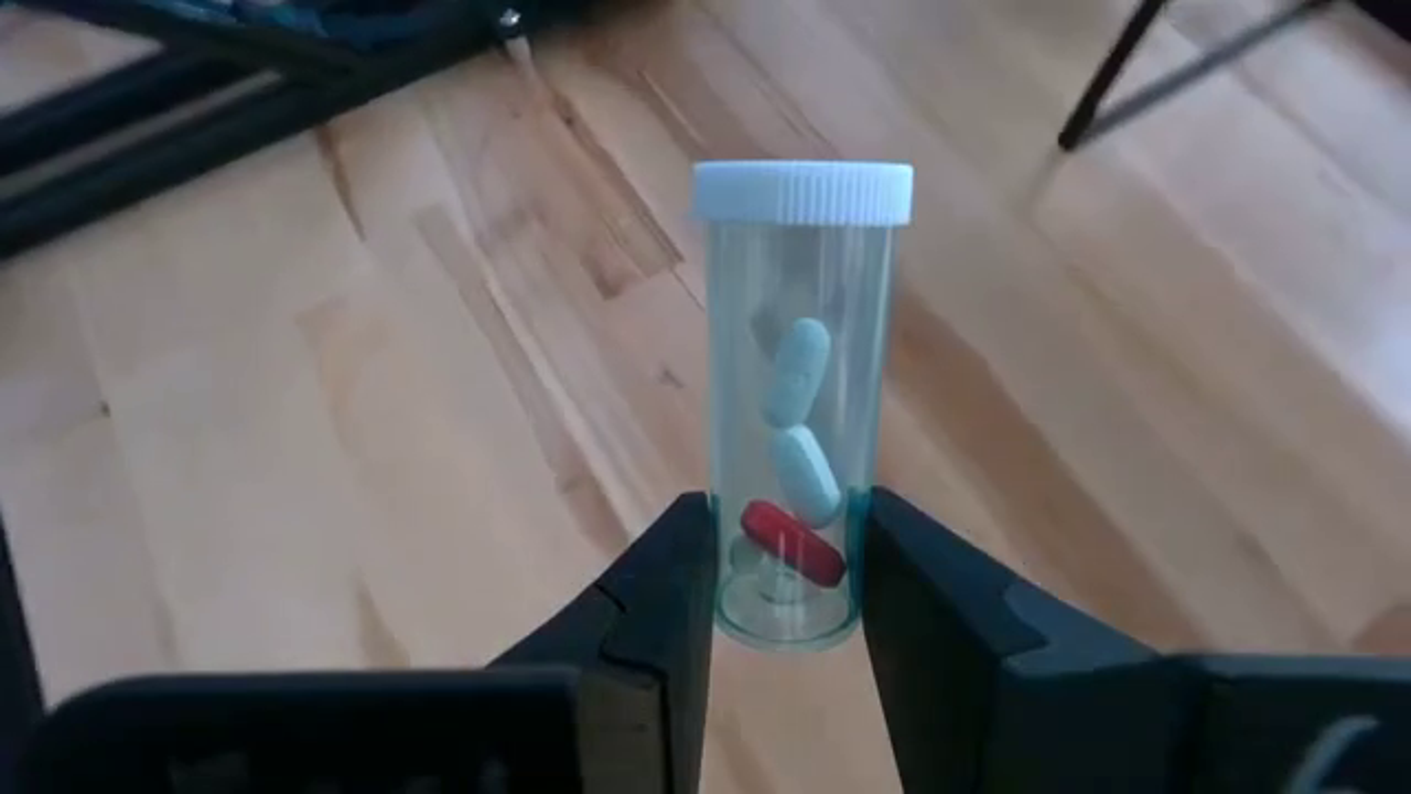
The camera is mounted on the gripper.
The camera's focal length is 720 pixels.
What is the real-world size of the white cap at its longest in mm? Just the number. 27
